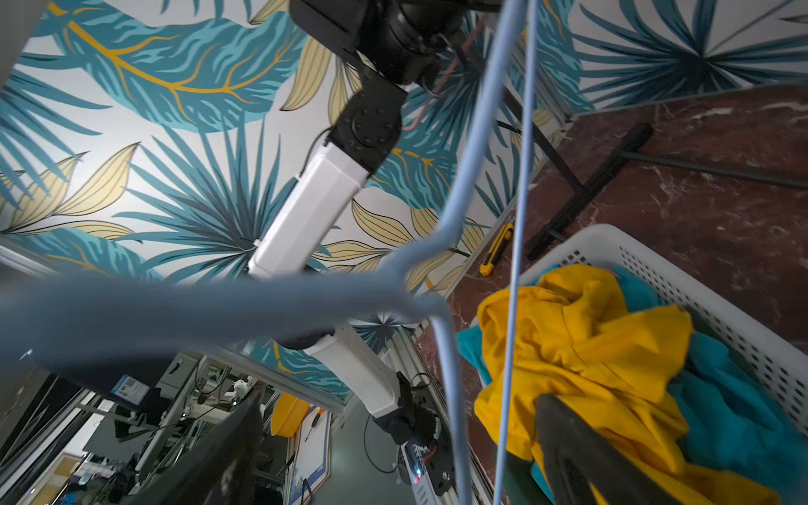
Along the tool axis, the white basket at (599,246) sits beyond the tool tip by 0.308 m.
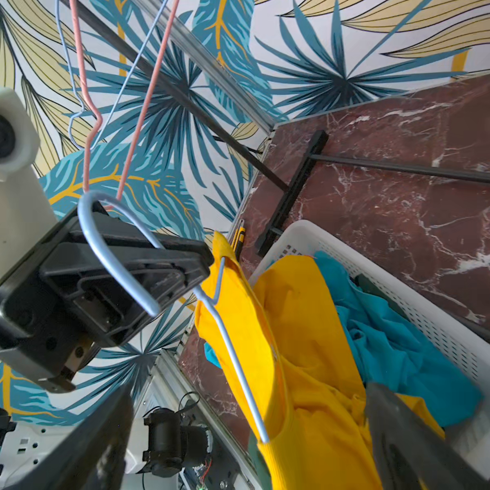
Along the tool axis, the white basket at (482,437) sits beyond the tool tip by 0.079 m.
